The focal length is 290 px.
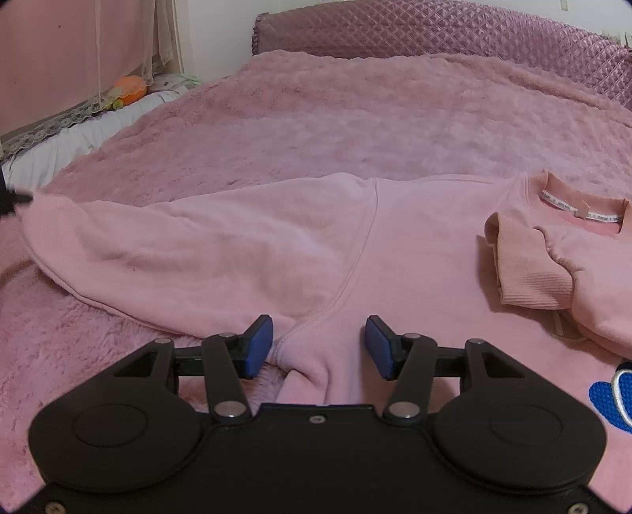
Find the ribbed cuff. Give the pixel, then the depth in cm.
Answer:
(529,272), 15.2 cm

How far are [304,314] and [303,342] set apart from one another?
2.5 cm

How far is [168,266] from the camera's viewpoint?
0.211m

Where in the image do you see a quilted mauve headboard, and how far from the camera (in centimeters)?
(454, 35), 89.3 centimeters

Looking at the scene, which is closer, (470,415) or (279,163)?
(470,415)

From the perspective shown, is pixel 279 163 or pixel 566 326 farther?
pixel 279 163

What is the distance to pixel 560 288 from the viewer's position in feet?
0.439

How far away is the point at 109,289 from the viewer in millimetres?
189

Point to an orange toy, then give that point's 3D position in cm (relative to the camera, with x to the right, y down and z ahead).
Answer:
[128, 89], at (-76.9, -67.5, 87.1)

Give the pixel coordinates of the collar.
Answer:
(581,206)

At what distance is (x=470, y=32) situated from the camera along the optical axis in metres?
0.856

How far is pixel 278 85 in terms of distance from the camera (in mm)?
806

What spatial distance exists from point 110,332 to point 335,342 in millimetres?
158

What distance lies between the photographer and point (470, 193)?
0.280m

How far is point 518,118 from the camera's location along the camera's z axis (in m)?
0.605

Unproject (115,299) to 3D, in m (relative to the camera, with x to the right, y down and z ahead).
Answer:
(-0.152, 0.033, 0.182)

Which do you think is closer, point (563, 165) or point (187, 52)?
point (563, 165)

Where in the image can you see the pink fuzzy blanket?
(355, 126)

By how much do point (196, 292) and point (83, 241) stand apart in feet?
0.470

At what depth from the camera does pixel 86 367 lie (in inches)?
5.48

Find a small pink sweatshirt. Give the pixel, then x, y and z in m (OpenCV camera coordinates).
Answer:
(415, 253), at (0.074, -0.002, 0.216)

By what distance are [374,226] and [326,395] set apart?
0.514 ft

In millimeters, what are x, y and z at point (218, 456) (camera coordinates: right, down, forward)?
(-18, 37, 42)
